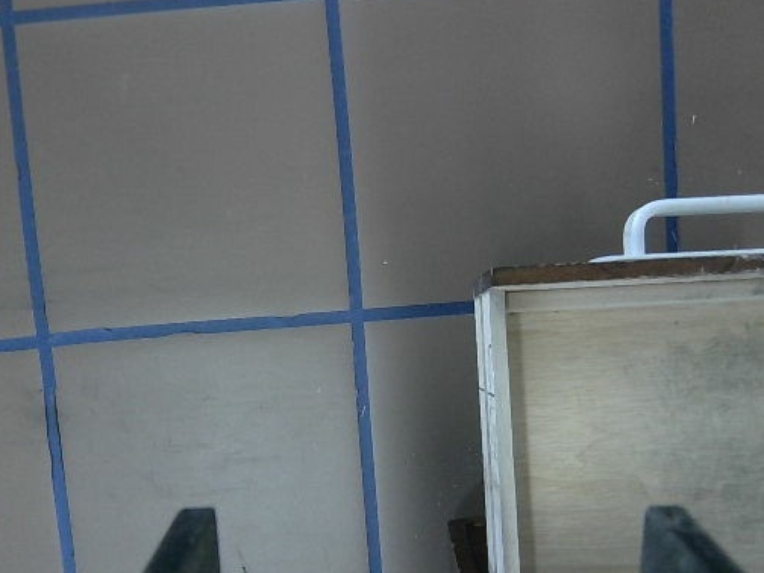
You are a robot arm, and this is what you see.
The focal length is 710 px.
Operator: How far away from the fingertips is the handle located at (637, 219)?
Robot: roughly 0.27m
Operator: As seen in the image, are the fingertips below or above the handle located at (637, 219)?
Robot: below
